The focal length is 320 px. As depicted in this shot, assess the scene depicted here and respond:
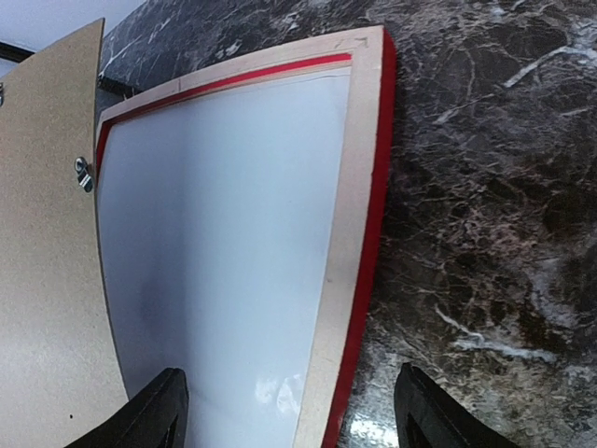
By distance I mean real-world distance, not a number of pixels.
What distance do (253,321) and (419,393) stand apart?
11.6cm

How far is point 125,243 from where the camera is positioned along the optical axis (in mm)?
271

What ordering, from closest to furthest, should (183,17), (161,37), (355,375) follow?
(355,375)
(183,17)
(161,37)

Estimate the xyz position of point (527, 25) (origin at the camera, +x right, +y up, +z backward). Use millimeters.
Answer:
(116, 97, -105)

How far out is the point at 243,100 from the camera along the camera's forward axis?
0.643ft

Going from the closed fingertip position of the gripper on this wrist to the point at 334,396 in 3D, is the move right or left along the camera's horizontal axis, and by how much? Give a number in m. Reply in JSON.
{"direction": "right", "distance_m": 0.020}

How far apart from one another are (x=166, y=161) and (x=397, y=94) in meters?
0.182

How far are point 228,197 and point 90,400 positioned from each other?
0.528 feet

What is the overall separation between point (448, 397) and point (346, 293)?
0.066 metres

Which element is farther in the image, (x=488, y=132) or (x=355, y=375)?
(x=355, y=375)

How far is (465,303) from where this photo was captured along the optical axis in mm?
119

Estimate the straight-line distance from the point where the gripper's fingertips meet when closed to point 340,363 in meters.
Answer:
0.043

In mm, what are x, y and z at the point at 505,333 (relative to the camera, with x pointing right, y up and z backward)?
(89, -45, -107)

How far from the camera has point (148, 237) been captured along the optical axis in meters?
0.246

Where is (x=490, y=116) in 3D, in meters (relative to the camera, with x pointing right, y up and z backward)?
(0.089, 0.048, -0.118)

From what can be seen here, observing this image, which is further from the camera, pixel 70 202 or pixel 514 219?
pixel 70 202

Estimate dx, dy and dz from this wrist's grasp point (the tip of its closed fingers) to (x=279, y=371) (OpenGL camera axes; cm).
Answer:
(-0.6, -2.8, -6.9)

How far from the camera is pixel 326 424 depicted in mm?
128

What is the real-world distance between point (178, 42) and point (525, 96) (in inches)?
11.79

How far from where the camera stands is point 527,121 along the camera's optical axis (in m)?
0.108

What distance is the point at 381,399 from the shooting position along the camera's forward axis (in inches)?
5.27

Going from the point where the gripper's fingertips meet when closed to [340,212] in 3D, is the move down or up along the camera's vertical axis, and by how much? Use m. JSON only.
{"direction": "up", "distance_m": 0.057}

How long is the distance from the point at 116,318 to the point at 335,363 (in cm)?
23.5

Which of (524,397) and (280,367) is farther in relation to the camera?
(280,367)

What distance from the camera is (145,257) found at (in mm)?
247

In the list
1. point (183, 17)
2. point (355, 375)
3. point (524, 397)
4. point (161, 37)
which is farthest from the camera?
point (161, 37)

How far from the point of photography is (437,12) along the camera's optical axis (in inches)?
5.21
